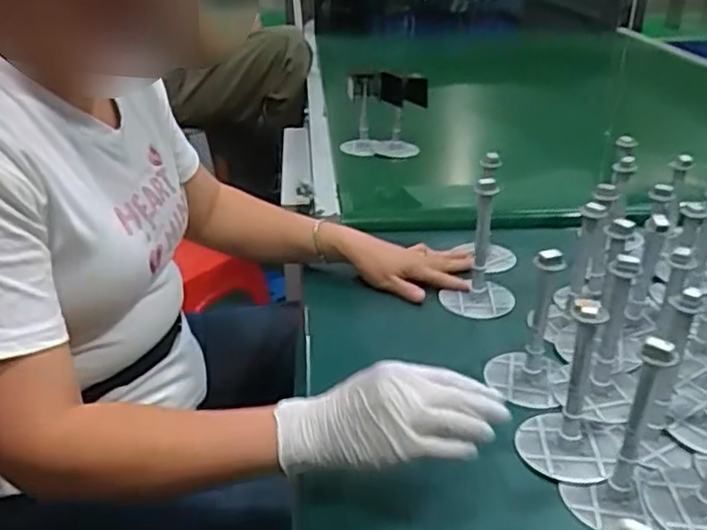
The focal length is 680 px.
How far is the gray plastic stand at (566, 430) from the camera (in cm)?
60.2
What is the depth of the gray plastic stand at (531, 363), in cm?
68.4
